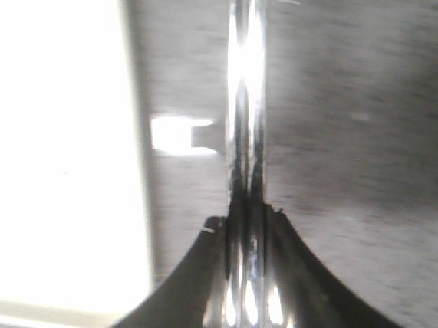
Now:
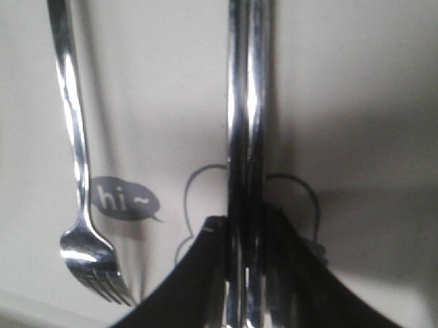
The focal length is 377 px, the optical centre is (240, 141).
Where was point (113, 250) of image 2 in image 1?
out of view
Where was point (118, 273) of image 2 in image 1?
out of view
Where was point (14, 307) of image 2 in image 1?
out of view
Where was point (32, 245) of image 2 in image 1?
out of view
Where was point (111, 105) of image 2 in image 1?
out of view
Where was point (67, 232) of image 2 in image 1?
out of view
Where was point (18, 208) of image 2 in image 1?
out of view
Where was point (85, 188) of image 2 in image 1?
out of view
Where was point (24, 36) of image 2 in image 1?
out of view
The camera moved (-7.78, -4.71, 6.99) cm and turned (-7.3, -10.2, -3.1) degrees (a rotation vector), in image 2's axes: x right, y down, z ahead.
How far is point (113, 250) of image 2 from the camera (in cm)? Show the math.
In image 1: out of view, so can't triangulate
Depth ≈ 13.4 cm
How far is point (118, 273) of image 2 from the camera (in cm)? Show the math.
In image 1: out of view, so can't triangulate
Depth ≈ 13.7 cm
